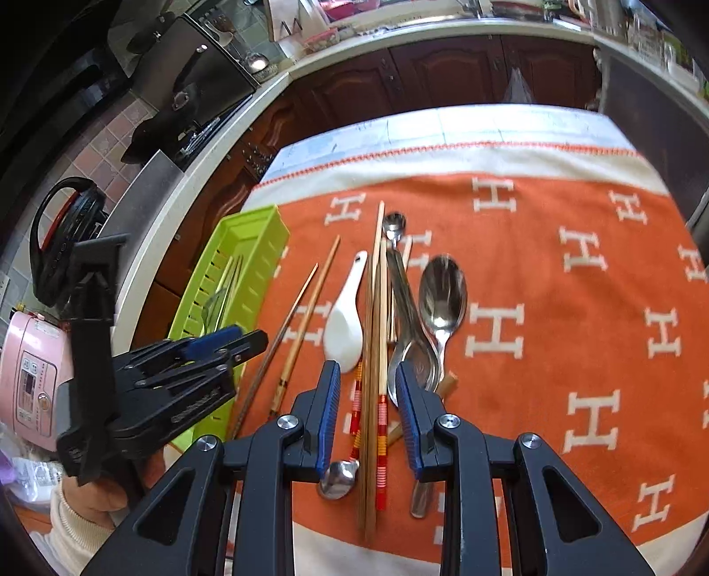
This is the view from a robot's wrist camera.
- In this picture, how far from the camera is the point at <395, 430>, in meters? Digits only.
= 0.185
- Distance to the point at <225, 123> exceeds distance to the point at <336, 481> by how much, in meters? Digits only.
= 0.360
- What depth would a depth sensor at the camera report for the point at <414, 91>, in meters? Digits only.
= 0.709
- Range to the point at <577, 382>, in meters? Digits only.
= 0.153
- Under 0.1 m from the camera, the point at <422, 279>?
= no
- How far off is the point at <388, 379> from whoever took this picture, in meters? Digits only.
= 0.204
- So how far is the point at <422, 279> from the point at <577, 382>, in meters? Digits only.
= 0.152
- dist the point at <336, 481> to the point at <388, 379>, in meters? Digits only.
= 0.095
